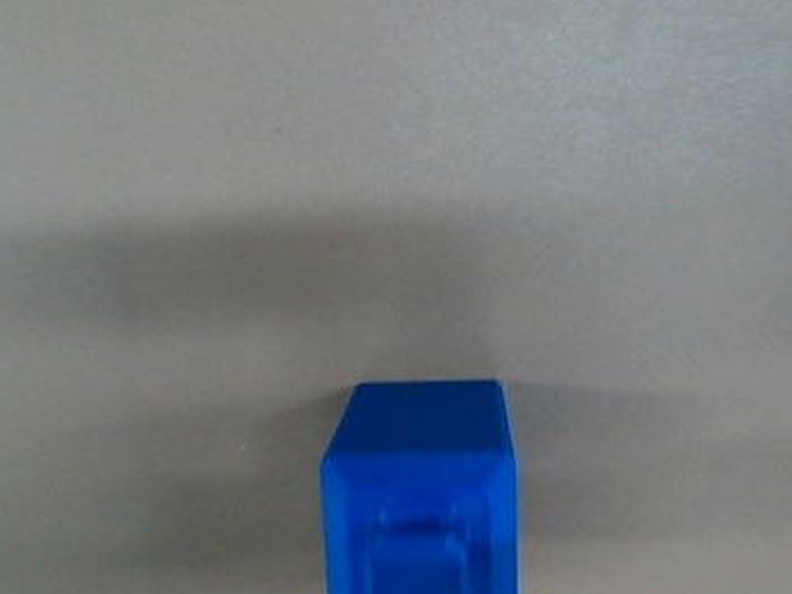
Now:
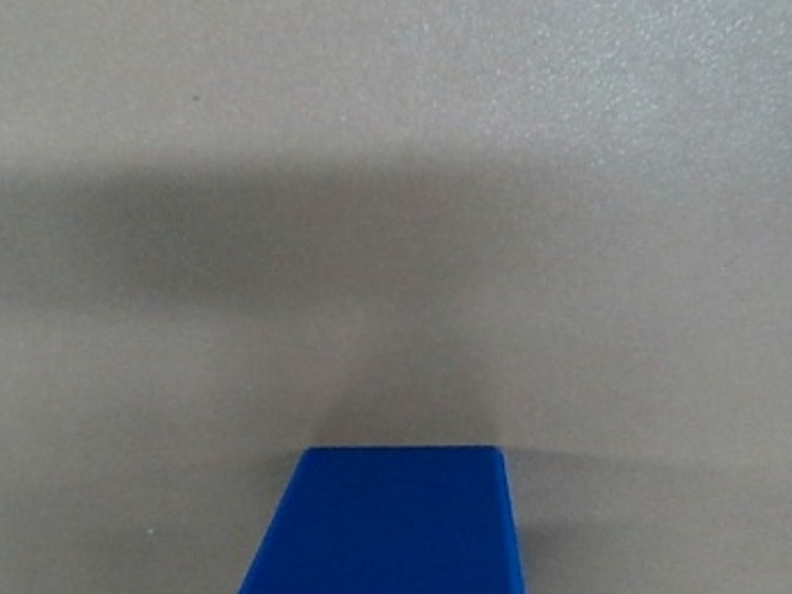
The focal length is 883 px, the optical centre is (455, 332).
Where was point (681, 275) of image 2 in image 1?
[628, 252]
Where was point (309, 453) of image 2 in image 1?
[359, 386]
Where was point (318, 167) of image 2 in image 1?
[366, 178]
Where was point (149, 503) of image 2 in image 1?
[241, 428]
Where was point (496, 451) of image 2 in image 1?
[496, 383]
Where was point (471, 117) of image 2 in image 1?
[474, 141]
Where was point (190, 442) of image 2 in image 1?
[272, 380]
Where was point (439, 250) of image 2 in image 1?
[453, 236]
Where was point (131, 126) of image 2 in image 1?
[232, 151]
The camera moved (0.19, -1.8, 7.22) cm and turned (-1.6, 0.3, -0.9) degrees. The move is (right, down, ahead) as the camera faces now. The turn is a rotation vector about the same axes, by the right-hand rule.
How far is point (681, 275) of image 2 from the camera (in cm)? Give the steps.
Match in image 1: (628, 252)
Lens distortion: small
With the camera's turn undone = (628, 252) rotated by (1.6, -0.3, 0.9) degrees = (625, 230)
Disparity in x = 625 - 681 = -56 px
Pixels from centre = 625 - 455 = 170 px
Depth = (focal length * move right - pixels from centre * move ahead) / disparity = (883 * 0.19 - 170 * 7.22) / (-56) = (167.77 - 1227.4) / (-56) = -1059.63 / (-56) = 18.9 cm
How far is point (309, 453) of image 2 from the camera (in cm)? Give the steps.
Match in image 1: (359, 386)
Lens distortion: small
With the camera's turn undone = (359, 386) rotated by (1.6, -0.3, 0.9) degrees = (354, 360)
Disparity in y = 360 - 453 = -93 px
Pixels from centre = 360 - 332 = 28 px
Depth = (focal length * move down - pixels from centre * move ahead) / disparity = (883 * (-1.8) - 28 * 7.22) / (-93) = (-1589.4 - 202.16) / (-93) = -1791.56 / (-93) = 19.3 cm
